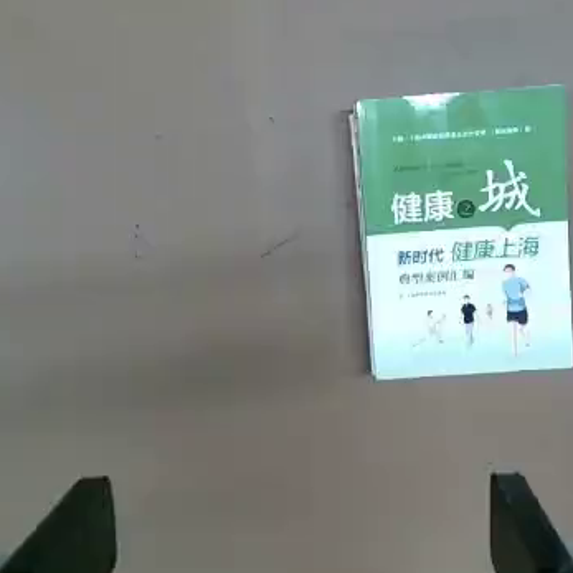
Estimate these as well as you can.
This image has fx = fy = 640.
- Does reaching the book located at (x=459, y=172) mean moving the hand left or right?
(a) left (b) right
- b
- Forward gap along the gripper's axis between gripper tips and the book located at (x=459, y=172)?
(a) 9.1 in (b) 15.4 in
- b
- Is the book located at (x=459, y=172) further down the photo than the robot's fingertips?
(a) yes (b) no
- b
